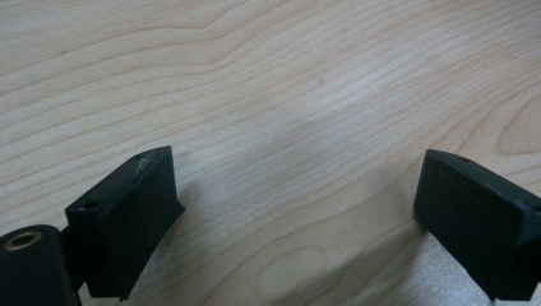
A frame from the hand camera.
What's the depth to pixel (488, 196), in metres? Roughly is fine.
0.06 m, roughly.
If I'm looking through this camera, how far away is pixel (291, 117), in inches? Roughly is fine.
Looks like 5 in.
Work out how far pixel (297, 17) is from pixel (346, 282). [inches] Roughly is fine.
It comes to 5 in.
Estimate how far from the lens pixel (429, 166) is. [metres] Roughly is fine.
About 0.08 m from the camera.
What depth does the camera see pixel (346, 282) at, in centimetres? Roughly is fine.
Estimated at 9 cm.
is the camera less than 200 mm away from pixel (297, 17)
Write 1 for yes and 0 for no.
1
